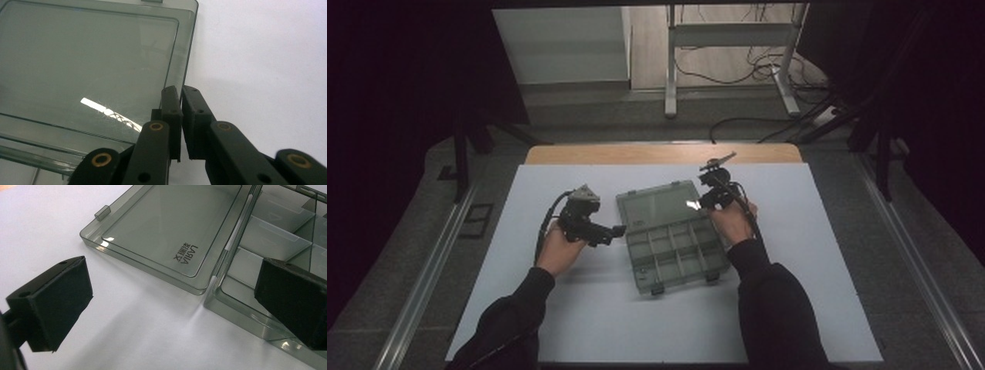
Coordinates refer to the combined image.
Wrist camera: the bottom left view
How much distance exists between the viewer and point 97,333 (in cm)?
13.7

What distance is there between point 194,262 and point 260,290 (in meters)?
0.099

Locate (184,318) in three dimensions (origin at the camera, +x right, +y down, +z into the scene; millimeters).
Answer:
(19, 37, 152)

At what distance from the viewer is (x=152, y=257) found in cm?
17.7

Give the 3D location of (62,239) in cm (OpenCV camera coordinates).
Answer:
(-10.6, -4.0, 17.5)

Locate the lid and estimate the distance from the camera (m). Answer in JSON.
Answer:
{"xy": [161, 231], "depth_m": 0.196}

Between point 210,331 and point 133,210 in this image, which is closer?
point 210,331

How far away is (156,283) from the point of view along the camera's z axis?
6.49 inches

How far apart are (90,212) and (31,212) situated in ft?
0.204

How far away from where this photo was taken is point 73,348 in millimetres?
129

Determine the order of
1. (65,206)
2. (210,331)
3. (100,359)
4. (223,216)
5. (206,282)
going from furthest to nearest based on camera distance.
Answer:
1. (223,216)
2. (65,206)
3. (206,282)
4. (210,331)
5. (100,359)

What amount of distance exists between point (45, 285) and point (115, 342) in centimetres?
9.1

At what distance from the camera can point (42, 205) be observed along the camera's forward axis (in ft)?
0.632

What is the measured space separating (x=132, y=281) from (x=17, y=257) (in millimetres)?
112

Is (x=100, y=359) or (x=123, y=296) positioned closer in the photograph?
(x=100, y=359)

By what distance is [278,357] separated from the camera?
145mm

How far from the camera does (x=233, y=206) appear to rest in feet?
0.772

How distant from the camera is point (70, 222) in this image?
7.33 inches
